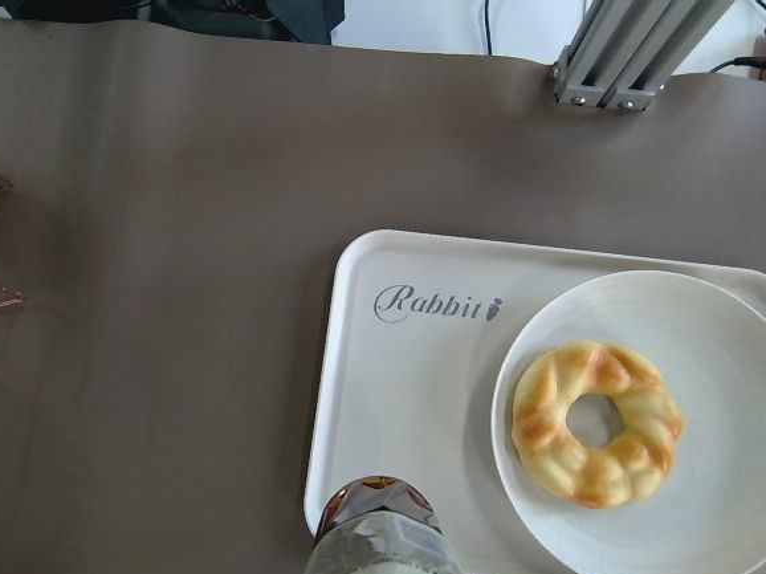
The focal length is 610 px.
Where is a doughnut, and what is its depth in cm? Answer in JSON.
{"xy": [616, 473], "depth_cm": 37.6}
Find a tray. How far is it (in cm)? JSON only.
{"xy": [428, 308], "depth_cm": 42.7}
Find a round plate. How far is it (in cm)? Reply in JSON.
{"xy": [691, 540], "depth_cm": 38.9}
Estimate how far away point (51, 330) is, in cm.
44.6
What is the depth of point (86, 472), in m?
0.43
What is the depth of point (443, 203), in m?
0.44
